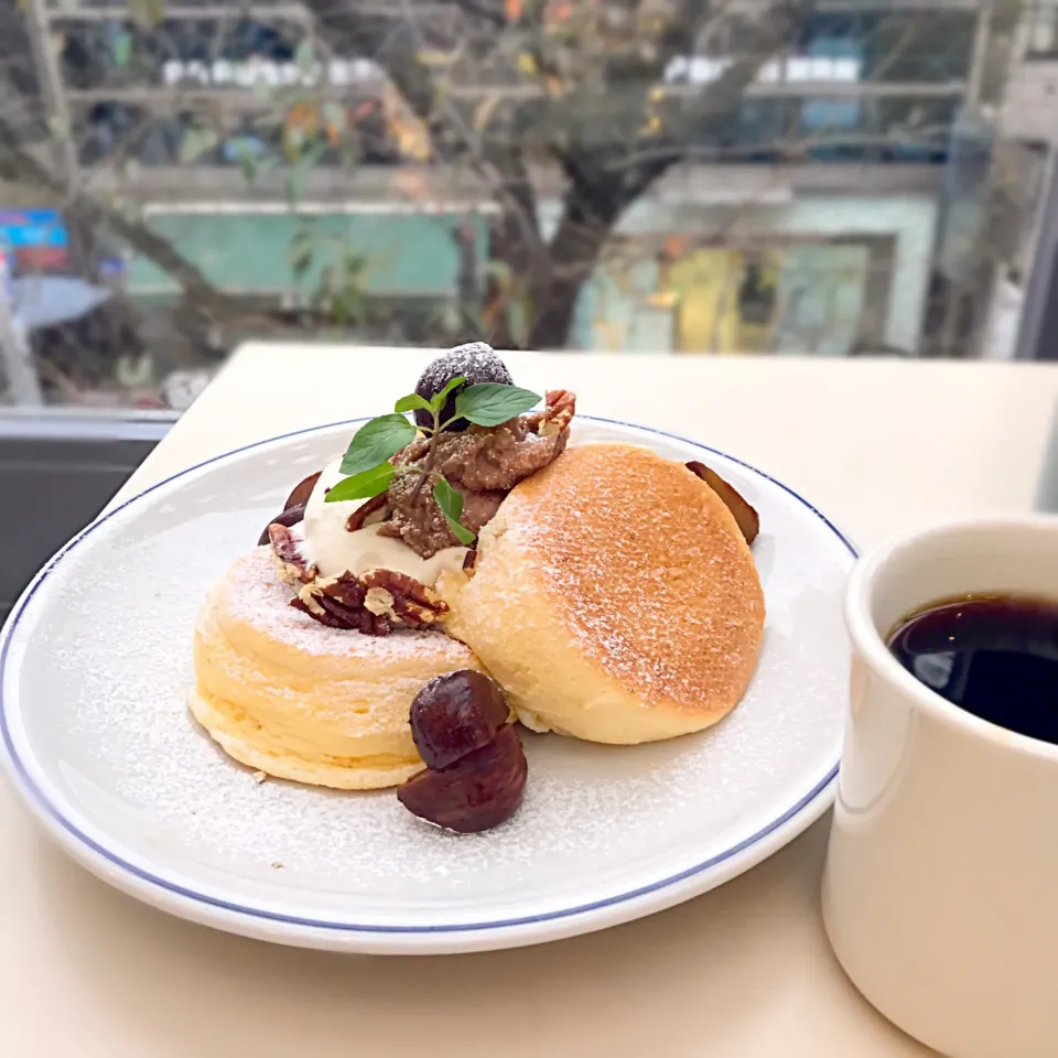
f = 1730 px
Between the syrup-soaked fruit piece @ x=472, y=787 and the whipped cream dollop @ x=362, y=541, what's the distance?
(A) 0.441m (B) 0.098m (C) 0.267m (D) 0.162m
B
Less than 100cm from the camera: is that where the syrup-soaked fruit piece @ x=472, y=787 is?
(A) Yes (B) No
A
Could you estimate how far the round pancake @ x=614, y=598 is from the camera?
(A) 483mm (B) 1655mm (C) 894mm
A
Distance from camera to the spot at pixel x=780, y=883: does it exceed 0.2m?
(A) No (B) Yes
B
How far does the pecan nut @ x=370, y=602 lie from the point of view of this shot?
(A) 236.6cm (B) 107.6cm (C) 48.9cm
C
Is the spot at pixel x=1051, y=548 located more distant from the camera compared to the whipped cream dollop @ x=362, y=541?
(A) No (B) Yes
A
